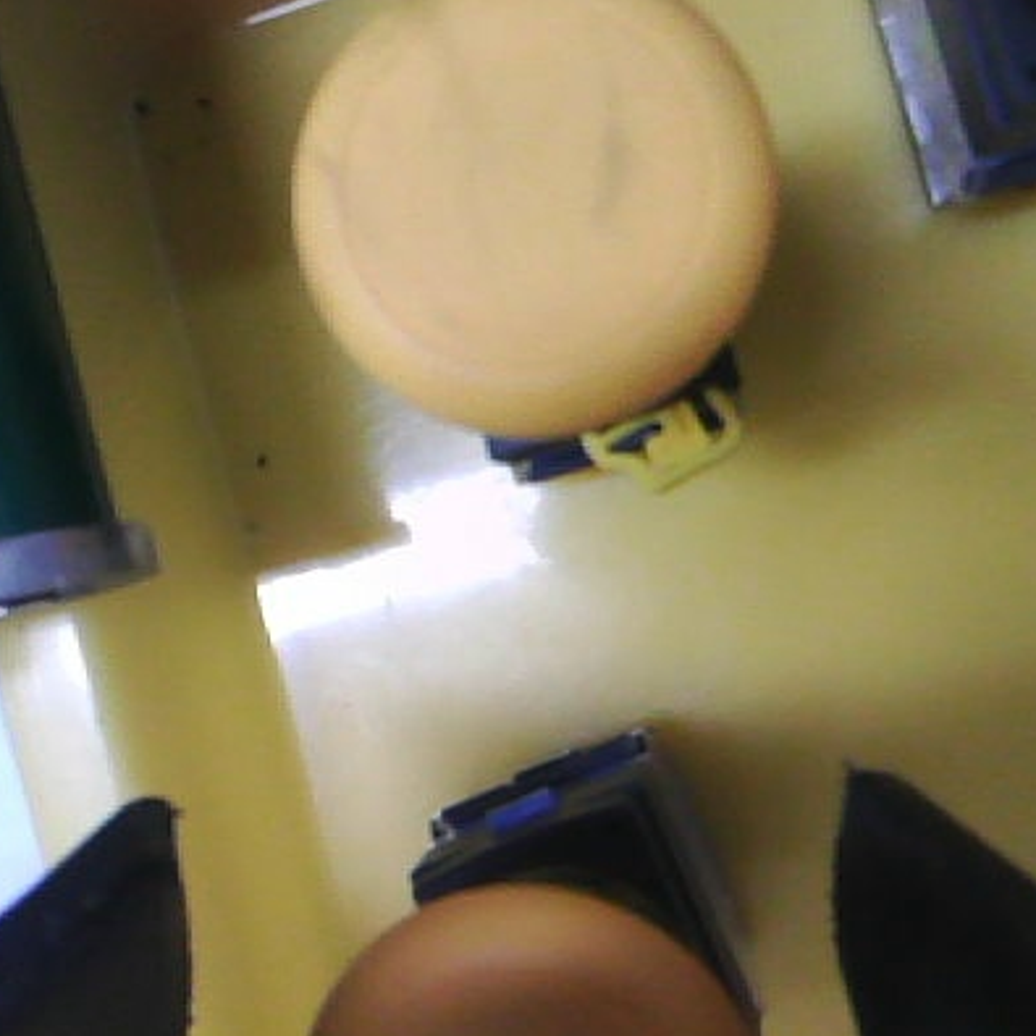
[request] open gripper how much for the yellow button seen at (x=538, y=195) (cm)? Round it. Return JSON.
[reply] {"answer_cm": 4}
[request] Which lies at a shorter distance from the camera: the yellow tray seen at (x=1016, y=552) or the yellow button seen at (x=538, y=195)? Return JSON.
[reply] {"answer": "yellow button"}
[request] Calculate the distance from the yellow tray seen at (x=1016, y=552) to the yellow button seen at (x=538, y=195). Give it in cm. Round it. Return JSON.
[reply] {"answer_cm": 10}
